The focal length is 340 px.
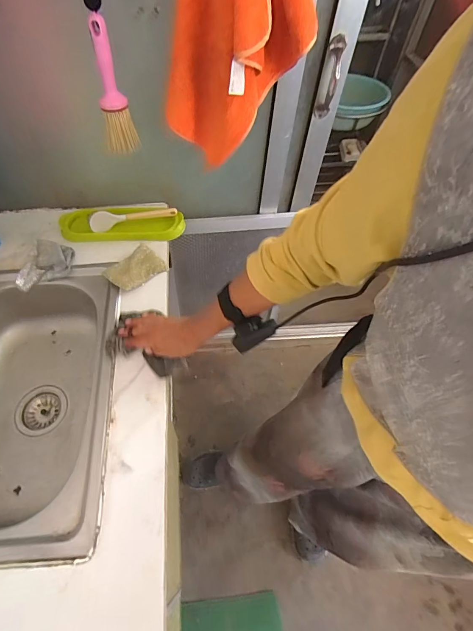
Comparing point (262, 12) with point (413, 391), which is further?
point (262, 12)

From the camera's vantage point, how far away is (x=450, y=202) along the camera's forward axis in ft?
0.610

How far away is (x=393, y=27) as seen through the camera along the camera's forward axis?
1676 millimetres

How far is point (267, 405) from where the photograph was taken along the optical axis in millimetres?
1358

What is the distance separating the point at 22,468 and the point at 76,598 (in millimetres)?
309

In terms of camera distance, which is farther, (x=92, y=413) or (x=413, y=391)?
(x=92, y=413)

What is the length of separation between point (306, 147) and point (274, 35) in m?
0.328

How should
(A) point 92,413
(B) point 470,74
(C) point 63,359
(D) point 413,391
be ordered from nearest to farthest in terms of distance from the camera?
1. (B) point 470,74
2. (D) point 413,391
3. (A) point 92,413
4. (C) point 63,359

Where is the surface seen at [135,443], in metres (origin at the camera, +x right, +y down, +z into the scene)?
(-0.163, 0.202, 0.526)

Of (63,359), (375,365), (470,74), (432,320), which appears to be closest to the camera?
(470,74)

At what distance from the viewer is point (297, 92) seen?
2.230 feet

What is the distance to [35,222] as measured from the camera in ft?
2.552

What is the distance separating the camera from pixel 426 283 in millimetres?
216

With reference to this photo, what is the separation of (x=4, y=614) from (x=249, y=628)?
86.4cm

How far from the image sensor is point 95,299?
2.355ft

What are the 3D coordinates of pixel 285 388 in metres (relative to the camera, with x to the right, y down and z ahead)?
(0.188, 0.294, 1.403)

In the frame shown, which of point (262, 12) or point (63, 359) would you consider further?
point (63, 359)

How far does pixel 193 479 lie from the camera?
1.144 meters

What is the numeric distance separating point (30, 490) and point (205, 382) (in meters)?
0.841

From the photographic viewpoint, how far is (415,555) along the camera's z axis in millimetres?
582

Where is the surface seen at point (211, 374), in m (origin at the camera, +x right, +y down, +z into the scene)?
(-0.116, 0.250, 1.433)

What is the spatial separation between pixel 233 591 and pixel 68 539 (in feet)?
2.681

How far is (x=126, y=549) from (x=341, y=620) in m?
0.928
